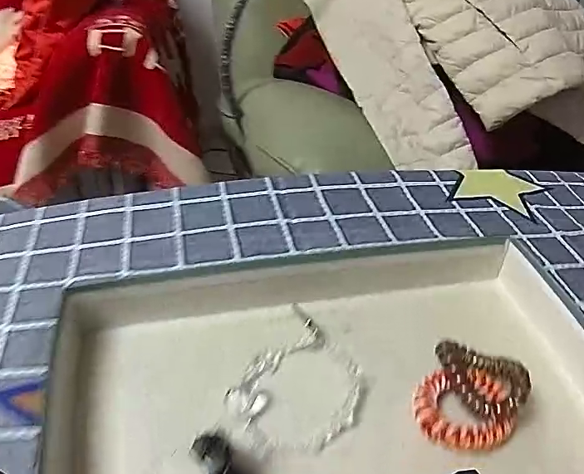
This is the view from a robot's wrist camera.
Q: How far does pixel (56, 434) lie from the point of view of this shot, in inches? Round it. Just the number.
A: 8
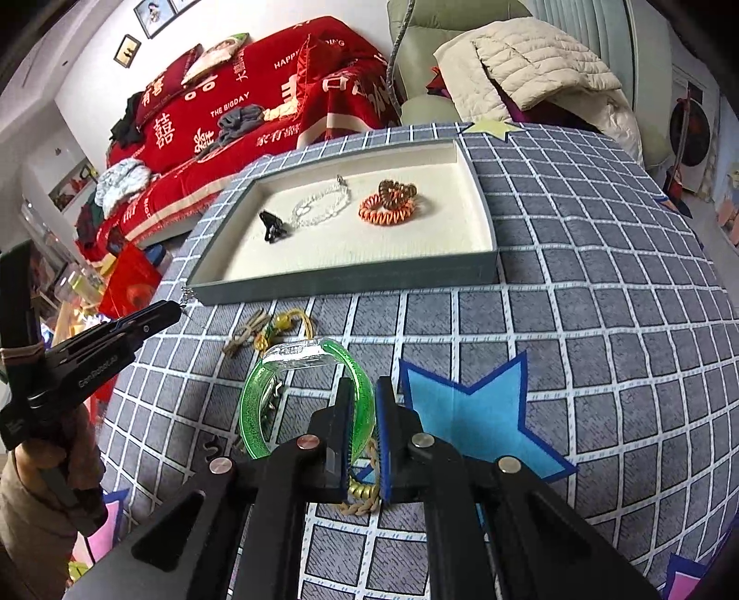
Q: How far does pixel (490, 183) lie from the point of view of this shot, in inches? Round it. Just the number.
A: 11
